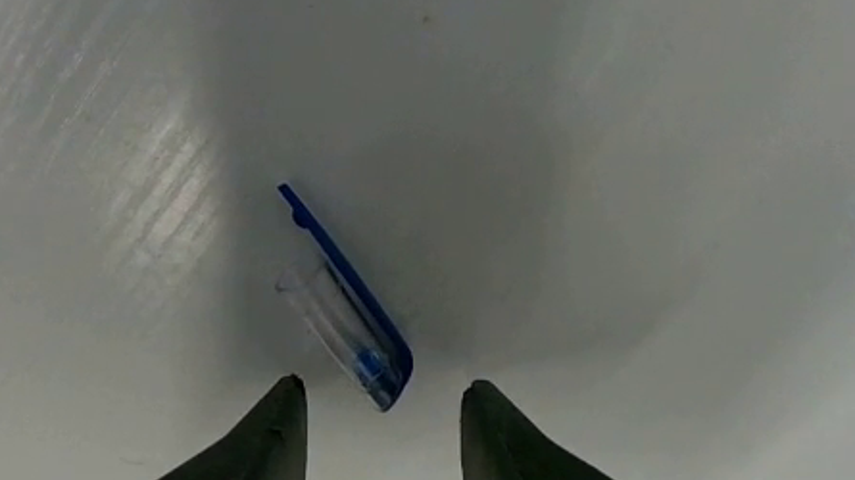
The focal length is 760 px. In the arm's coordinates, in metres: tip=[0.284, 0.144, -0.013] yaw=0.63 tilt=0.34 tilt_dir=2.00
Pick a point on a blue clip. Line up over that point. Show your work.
Blue clip: pixel (379, 367)
Going straight down, the gripper lands at: (380, 377)
Error right in the image ≈ 0.000 m
Error up in the image ≈ 0.003 m
Image right, in the arm's axes = (cos(yaw), sin(yaw)) = (cos(0.63), sin(0.63)) = (0.808, 0.589)
Image up, in the arm's axes = (-sin(yaw), cos(yaw)) = (-0.589, 0.808)
Move = error right × image right + error up × image up = 0.000 × (0.808, 0.589) + 0.003 × (-0.589, 0.808) = (-0.002, 0.002) m
New position = tip + move = (0.284, 0.144) + (-0.002, 0.002) = (0.282, 0.146) m
Distance to move = √((-0.002)² + 0.002²) = 0.003 m
Lined up before the move (within 0.02 m)? 0.003 < 0.02, so yes
